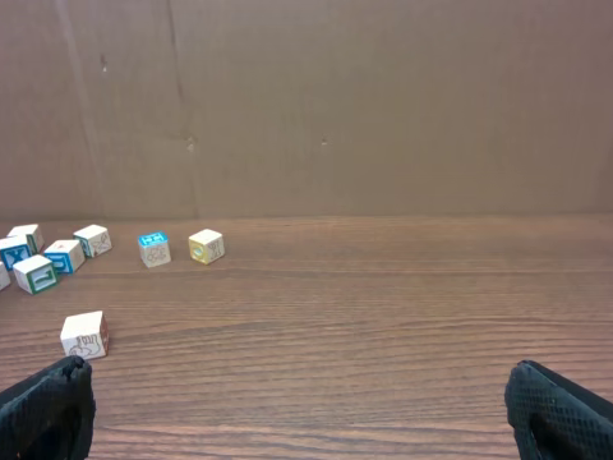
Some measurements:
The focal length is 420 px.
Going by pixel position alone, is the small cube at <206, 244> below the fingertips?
no

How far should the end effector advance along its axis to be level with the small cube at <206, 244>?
375mm

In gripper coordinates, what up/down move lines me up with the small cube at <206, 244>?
down: 155mm

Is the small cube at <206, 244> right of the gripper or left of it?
left

